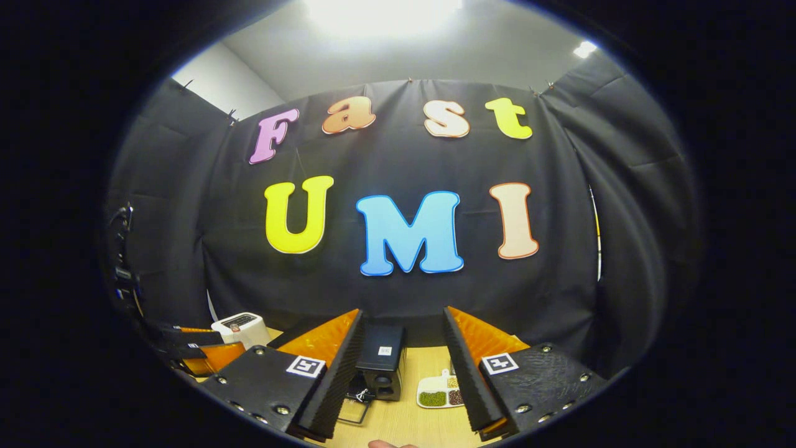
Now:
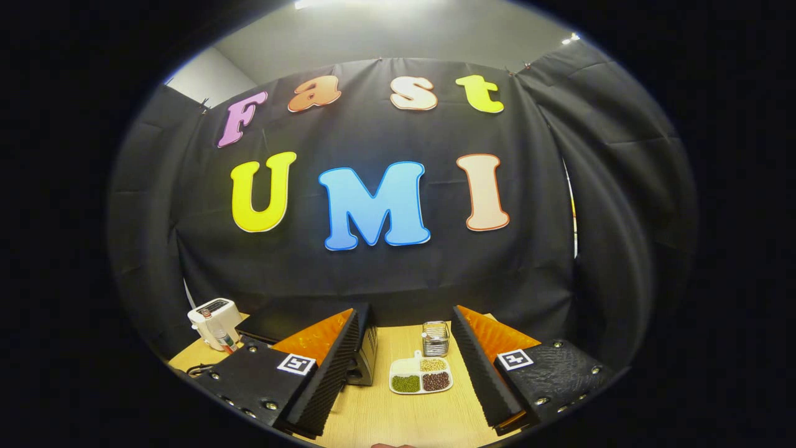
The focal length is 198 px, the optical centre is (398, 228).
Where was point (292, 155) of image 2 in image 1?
[329, 180]
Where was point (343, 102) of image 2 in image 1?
[378, 126]
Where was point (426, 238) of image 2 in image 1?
[459, 266]
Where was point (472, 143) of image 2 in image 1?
[504, 171]
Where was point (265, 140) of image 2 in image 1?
[300, 161]
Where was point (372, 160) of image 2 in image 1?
[409, 188]
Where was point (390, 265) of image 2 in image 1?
[423, 291]
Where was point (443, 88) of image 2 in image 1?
[474, 113]
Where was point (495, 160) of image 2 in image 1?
[526, 189]
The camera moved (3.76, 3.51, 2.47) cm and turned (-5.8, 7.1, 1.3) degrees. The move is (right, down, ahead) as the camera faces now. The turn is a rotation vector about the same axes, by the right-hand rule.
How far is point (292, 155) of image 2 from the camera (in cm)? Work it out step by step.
Match in image 1: (329, 180)
Lens distortion: too large to triangulate
Estimated depth ≈ 58.8 cm
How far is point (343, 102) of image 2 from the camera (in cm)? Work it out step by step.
Match in image 1: (378, 126)
Lens distortion: too large to triangulate
Estimated depth ≈ 58.5 cm
